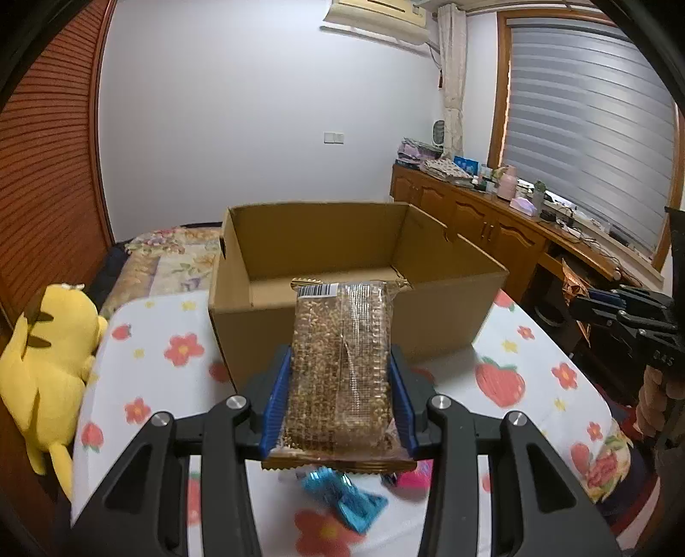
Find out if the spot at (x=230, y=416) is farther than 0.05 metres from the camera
yes
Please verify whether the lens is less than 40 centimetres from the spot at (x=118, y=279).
no
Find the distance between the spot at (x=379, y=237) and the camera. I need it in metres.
The depth is 0.45 metres.
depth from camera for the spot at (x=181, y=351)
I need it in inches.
Roughly 11 inches from the viewpoint.
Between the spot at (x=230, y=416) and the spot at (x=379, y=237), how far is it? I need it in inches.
The distance is about 16 inches.
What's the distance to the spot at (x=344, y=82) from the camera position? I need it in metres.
Depth: 1.64 metres.
